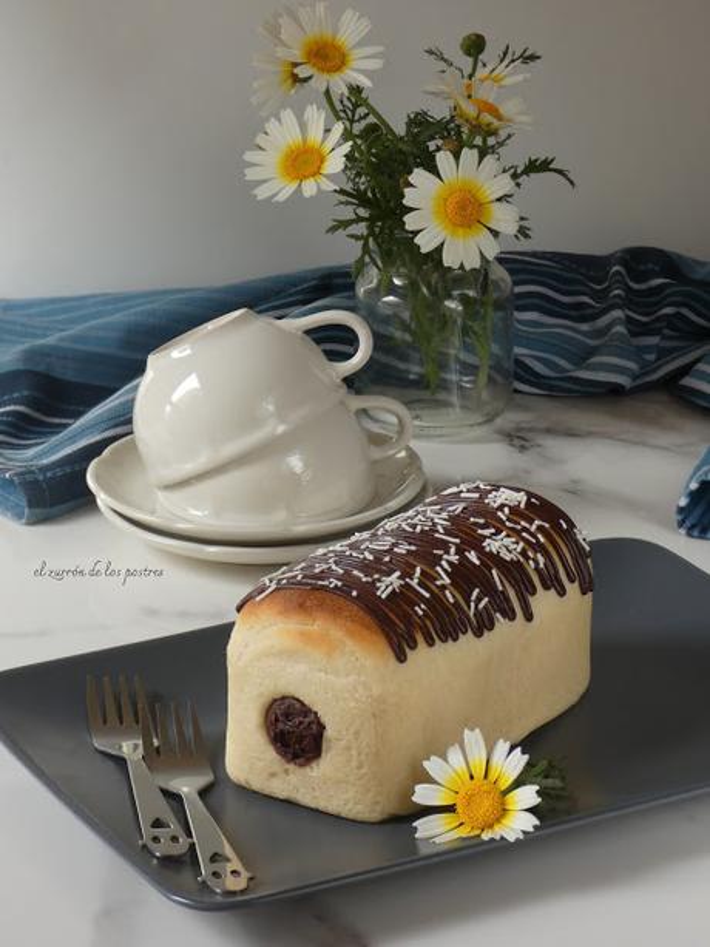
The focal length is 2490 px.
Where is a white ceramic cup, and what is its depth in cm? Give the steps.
Location: (294, 471)
Endpoints: (170, 515), (411, 428)
Span in pixels = √((411 − 170)² + (515 − 428)²) = 256 px
Actual span ≈ 11.5 cm
Distance = focal length × actual span / span in pixels = 2490 × 11.5 / 256 = 111.9 cm
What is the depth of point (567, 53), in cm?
143.1
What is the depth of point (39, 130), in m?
1.40
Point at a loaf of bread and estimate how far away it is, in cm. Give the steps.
Location: (406, 648)
Endpoints: (227, 759), (585, 543)
Span in pixels = √((585 − 227)² + (759 − 543)²) = 418 px
Actual span ≈ 15.2 cm
Distance = focal length × actual span / span in pixels = 2490 × 15.2 / 418 = 90.5 cm
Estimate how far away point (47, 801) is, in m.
0.92
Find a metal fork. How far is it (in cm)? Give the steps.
Location: (189, 784)
Endpoints: (156, 705), (232, 892)
Span in pixels = √((232 − 156)² + (892 − 705)²) = 202 px
Actual span ≈ 7.3 cm
Distance = focal length × actual span / span in pixels = 2490 × 7.3 / 202 = 90.0 cm
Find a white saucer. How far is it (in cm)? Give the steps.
Location: (145, 510)
Endpoints: (90, 488), (408, 501)
Span in pixels = √((408 − 90)² + (501 − 488)²) = 318 px
Actual span ≈ 14.9 cm
Distance = focal length × actual span / span in pixels = 2490 × 14.9 / 318 = 116.7 cm
